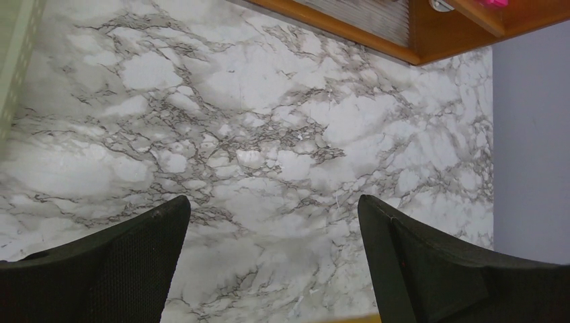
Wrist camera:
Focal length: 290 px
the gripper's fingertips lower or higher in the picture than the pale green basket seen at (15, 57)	Lower
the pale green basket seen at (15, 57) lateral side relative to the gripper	Left
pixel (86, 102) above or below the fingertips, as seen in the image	Above
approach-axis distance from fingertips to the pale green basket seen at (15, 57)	3 inches
